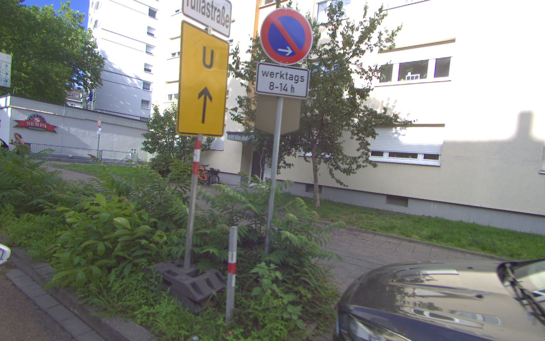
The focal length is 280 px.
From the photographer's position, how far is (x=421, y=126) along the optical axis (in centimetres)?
994

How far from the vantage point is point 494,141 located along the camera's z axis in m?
8.60

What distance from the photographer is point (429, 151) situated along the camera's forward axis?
9767 mm

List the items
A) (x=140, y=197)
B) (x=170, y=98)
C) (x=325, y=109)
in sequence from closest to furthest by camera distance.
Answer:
(x=325, y=109), (x=140, y=197), (x=170, y=98)

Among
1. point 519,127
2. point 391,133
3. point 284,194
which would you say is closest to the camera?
point 519,127

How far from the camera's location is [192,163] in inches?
619

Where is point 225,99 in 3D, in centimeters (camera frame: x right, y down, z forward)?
(-48, -74, 275)

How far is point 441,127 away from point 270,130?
28.1 ft

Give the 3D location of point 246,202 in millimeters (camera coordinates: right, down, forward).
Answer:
(-876, 758, 9087)

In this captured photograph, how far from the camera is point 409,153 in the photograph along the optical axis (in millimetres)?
10488

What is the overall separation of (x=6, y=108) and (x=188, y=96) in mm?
28795

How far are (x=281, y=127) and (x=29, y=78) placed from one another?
34.5m

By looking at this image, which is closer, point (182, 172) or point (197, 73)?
point (197, 73)

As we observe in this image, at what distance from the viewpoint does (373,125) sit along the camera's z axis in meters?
6.84

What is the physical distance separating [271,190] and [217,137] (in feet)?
33.6

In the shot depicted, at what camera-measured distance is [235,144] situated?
1482cm

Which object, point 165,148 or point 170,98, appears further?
point 170,98

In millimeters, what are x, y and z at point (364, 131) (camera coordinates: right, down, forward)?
(2162, -1072, 6638)

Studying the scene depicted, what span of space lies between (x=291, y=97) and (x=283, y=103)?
4.8 inches

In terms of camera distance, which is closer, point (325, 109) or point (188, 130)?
point (188, 130)

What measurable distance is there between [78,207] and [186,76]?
4.12m

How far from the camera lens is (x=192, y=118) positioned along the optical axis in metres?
2.41

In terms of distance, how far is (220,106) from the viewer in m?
2.65
